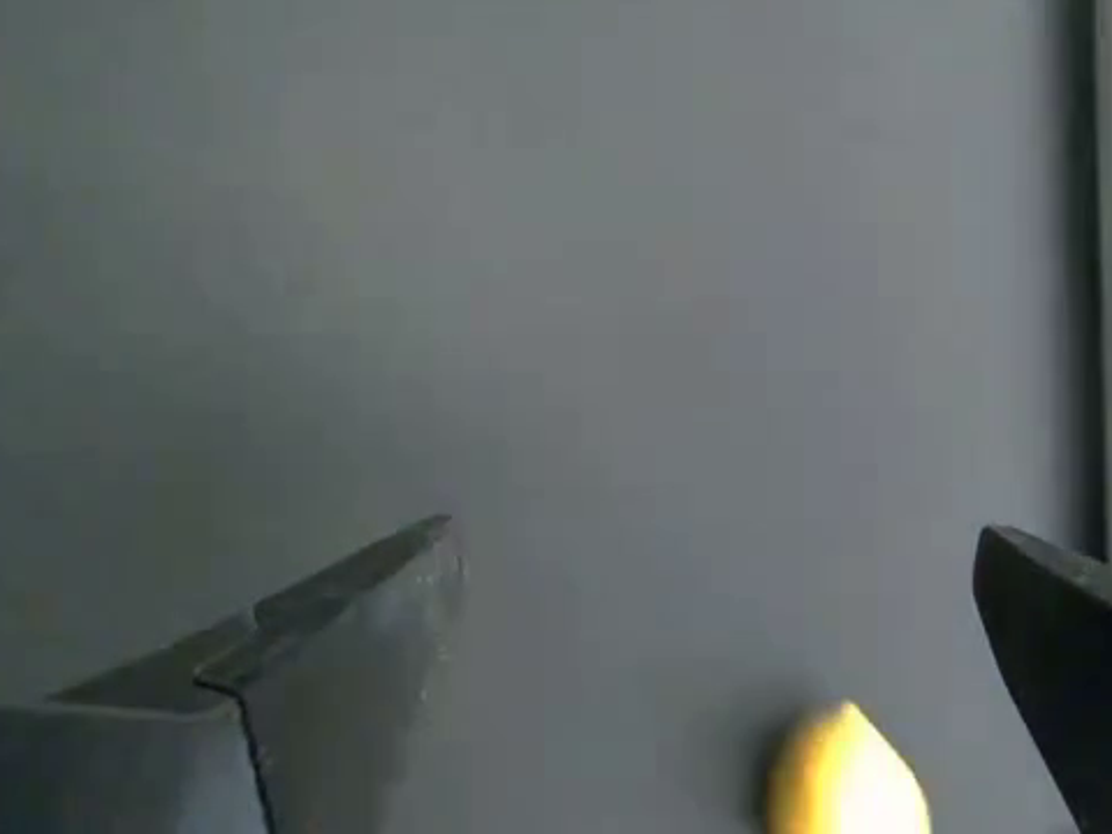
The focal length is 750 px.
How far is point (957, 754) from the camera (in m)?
0.333
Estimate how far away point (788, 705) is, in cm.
29.0
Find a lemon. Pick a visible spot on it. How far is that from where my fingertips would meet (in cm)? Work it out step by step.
Where the fingertips would meet: at (734, 549), depth: about 10.9 cm
Lemon: at (844, 784), depth: about 26.9 cm
Ahead = object depth - fingertip depth = 26.9 - 10.9 = 16.0 cm
Right of the fingertips: about 5.5 cm
Down from the fingertips: about 11.3 cm
Distance = sqrt(ahead^2 + right^2 + down^2) = sqrt(16.0^2 + 5.5^2 + 11.3^2) = 20.3 cm
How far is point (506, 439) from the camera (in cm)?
23.6
